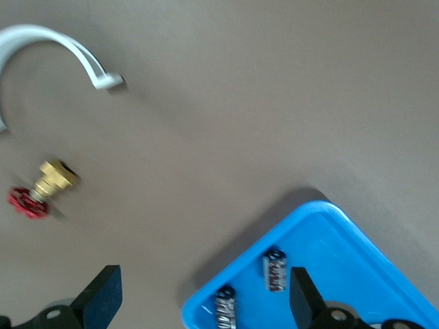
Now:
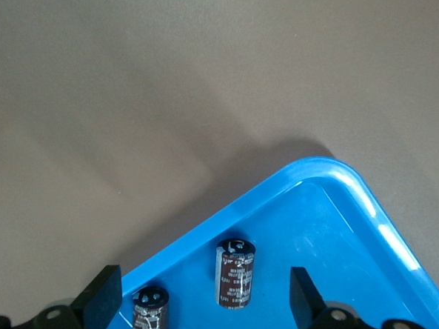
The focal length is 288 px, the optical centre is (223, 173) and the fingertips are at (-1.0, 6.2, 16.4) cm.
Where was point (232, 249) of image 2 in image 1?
[272, 256]
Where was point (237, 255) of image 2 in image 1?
[276, 260]
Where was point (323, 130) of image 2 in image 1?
[317, 182]
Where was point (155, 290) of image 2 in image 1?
[227, 288]
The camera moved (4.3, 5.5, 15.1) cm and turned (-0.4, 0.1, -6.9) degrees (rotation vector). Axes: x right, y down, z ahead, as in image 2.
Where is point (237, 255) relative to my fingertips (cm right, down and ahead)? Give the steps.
Same point in image 1: (276, 260)
Lens distortion: small
Without the rotation = (276, 260) rotated by (0.4, -0.1, 6.9) degrees = (265, 263)
Disparity in x = 265 - 237 = 28 px
Pixels from centre = 265 - 223 = 42 px
Depth = (focal length * move right - pixels from centre * move ahead) / disparity = (288 * 4.3 - 42 * 15.1) / 28 = (1238.4 - 634.2) / 28 = 604.2 / 28 = 21.6 cm
Right of the camera = (x - centre x) * depth / focal length = (237 - 223) * 21.6 / 288 = 1.1 cm
Down from the camera = (y - centre y) * depth / focal length = (255 - 173) * 21.6 / 288 = 6.2 cm
From the fingertips = (right, down, depth) - fingertips = (1.1, 6.2, 21.6) - (-1.0, 6.2, 16.4) = (2.1, 0.0, 5.2) cm
If I closed now, would that point be between the fingertips? no
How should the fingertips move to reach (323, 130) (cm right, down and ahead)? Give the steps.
Same point in image 1: (317, 182)
Lens distortion: small
Without the rotation = (317, 182) rotated by (0.4, -0.1, 6.9) degrees = (315, 191)
Disparity in y = 191 - 130 = 61 px
Pixels from centre = 191 - 173 = 18 px
Depth = (focal length * move down - pixels from centre * move ahead) / disparity = (288 * 5.5 - 18 * 15.1) / 61 = (1584 - 271.8) / 61 = 1312.2 / 61 = 21.5 cm
Right of the camera = (x - centre x) * depth / focal length = (323 - 223) * 21.5 / 288 = 7.5 cm
Down from the camera = (y - centre y) * depth / focal length = (130 - 173) * 21.5 / 288 = -3.2 cm
From the fingertips = (right, down, depth) - fingertips = (7.5, -3.2, 21.5) - (-1.0, 6.2, 16.4) = (8.5, -9.4, 5.1) cm
If I closed now, would that point be between the fingertips? no
